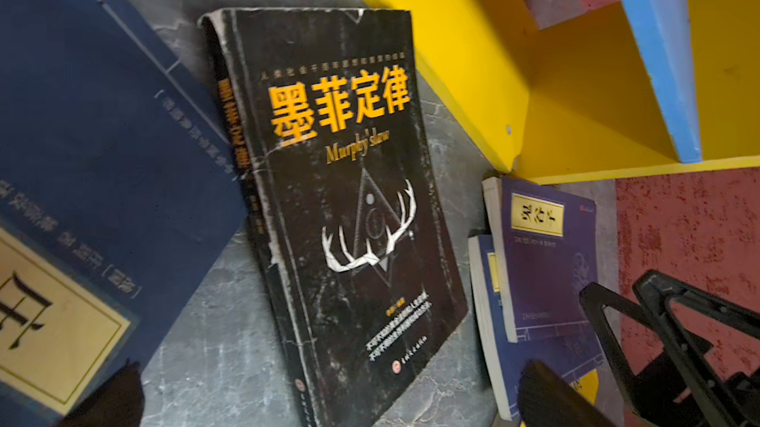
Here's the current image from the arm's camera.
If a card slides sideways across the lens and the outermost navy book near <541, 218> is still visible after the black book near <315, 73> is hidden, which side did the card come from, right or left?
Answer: Left.
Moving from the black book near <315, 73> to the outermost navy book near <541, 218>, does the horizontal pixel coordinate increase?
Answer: Yes.
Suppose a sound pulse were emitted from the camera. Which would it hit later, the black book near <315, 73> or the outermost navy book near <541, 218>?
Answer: The outermost navy book.
